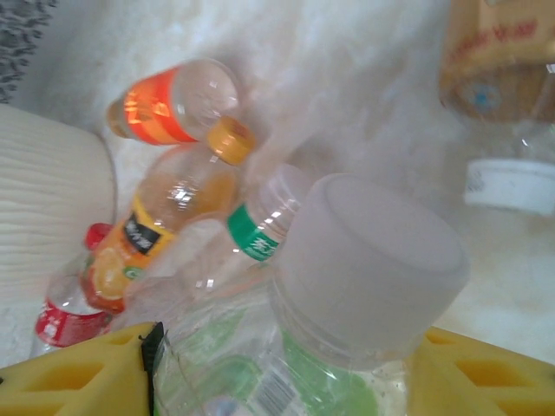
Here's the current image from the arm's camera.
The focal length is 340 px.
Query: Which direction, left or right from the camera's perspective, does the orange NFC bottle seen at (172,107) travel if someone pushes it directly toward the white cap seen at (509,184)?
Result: right
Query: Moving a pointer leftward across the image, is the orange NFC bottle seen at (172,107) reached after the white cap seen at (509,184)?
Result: yes
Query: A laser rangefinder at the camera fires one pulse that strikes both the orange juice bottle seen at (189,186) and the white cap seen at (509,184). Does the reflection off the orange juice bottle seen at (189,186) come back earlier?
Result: no
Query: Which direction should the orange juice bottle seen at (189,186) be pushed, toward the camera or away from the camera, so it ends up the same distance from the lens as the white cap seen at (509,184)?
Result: toward the camera
